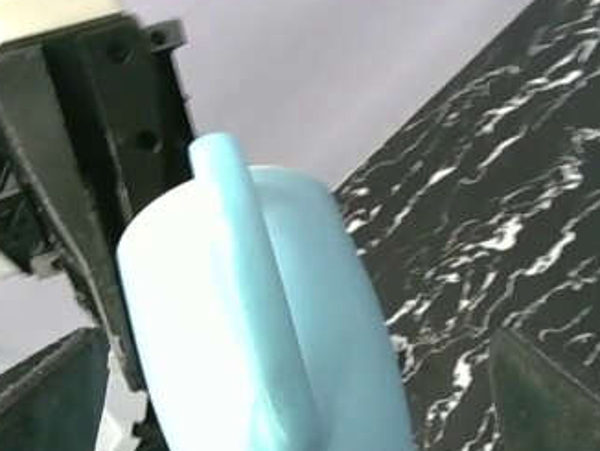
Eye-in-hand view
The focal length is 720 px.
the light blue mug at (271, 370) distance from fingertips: 2.9 cm
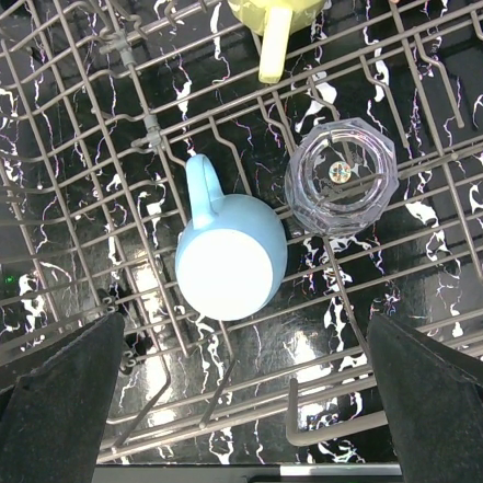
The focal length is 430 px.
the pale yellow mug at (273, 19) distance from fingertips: 21.8 cm
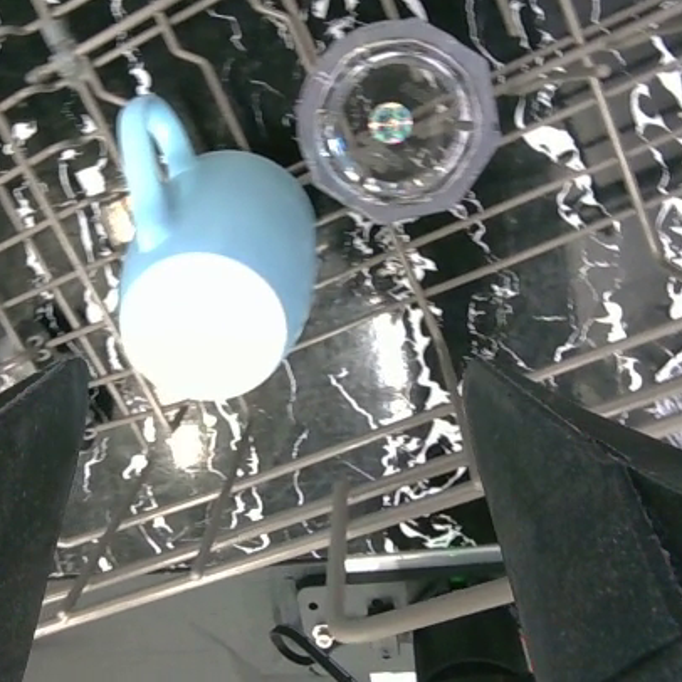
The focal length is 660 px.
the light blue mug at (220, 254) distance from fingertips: 7.9 cm
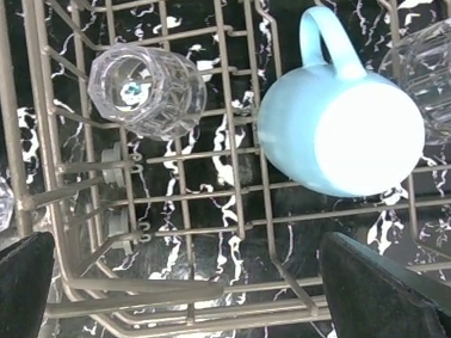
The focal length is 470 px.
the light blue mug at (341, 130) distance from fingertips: 12.6 cm
